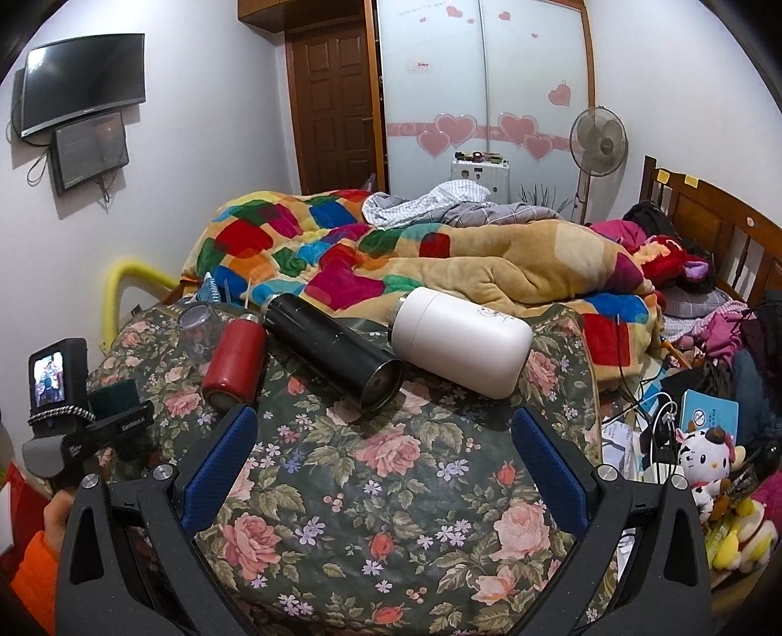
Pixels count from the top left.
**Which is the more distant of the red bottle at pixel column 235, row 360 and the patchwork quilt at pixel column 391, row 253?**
The patchwork quilt.

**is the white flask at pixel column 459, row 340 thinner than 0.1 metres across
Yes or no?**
Yes.

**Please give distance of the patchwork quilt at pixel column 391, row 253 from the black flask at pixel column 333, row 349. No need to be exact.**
0.52 metres.

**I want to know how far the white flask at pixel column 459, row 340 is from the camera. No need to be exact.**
0.27 metres.

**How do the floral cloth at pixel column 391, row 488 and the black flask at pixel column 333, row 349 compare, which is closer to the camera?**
The floral cloth.

